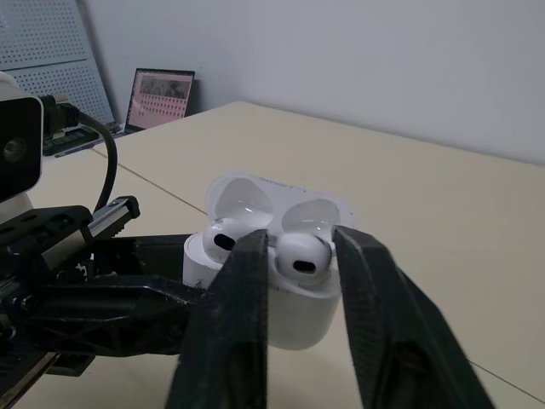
Along the optical axis, what's the offset from point (x=335, y=234) to point (x=93, y=265)? 1.9in
Is point (x=152, y=191) set back farther from the camera than point (x=278, y=281)? Return a boolean. true
Looking at this photo, what's the depth of point (x=159, y=89)? 39.4in
Give me the range from the camera to point (x=19, y=282). 4.0in
How far from point (x=152, y=191) is point (x=157, y=112)? 23.5in
i need the depth for point (x=157, y=112) 39.8in
